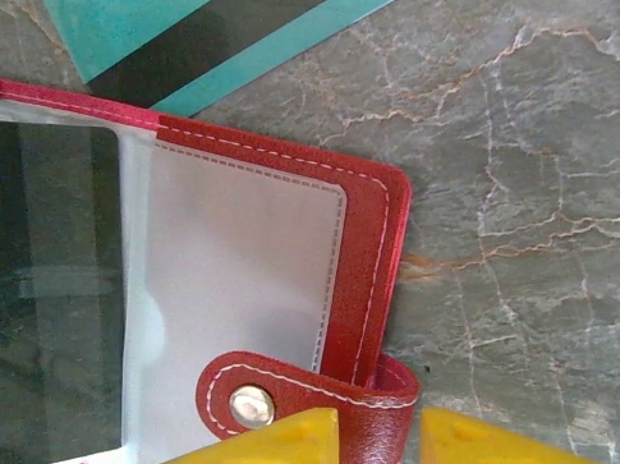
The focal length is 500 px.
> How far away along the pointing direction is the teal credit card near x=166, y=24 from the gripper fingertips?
50 mm.
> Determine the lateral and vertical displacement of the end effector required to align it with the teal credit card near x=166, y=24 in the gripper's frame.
47 mm left / 68 mm up.
